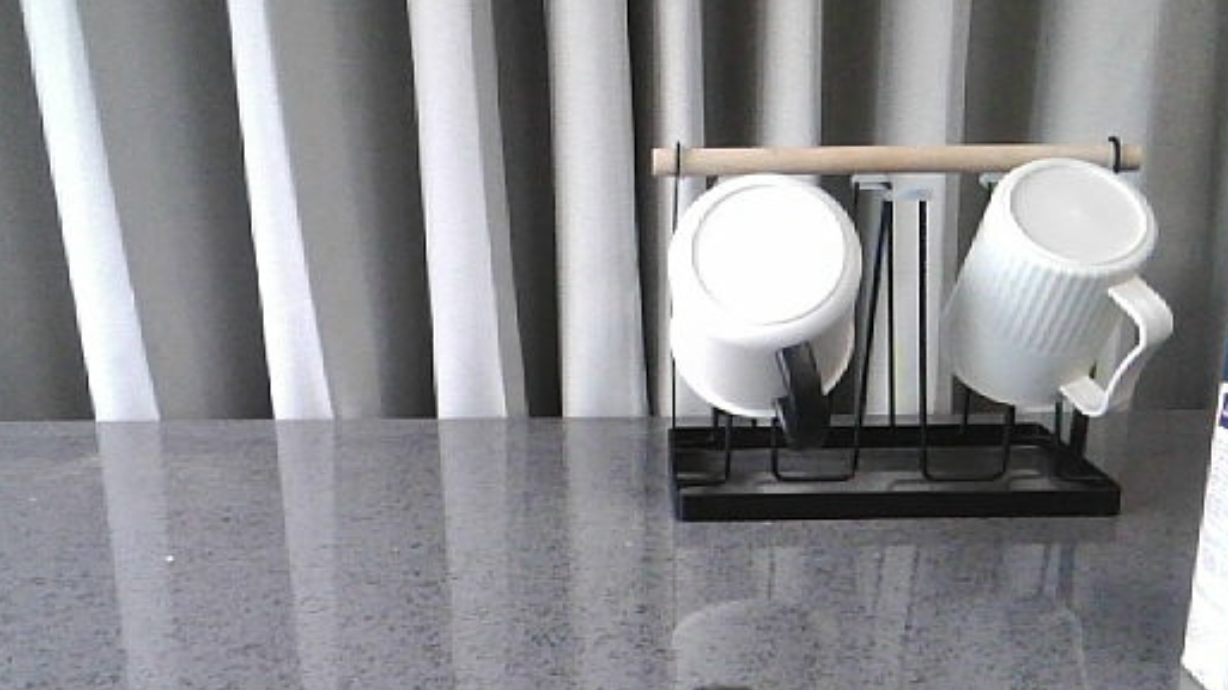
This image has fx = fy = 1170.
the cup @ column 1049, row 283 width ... 0.096m
